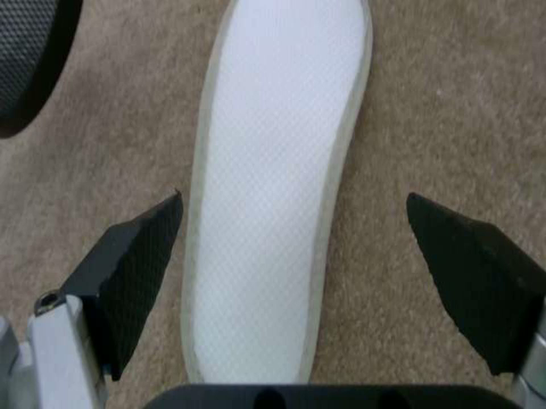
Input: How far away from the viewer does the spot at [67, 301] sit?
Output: 6.8cm
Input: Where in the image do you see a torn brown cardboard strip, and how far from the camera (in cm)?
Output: I don't see any torn brown cardboard strip in this image.
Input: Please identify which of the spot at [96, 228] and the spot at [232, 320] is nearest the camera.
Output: the spot at [232, 320]
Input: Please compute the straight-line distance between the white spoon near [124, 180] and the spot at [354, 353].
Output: I don't see the white spoon anywhere in the frame.
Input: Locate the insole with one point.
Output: [273, 187]
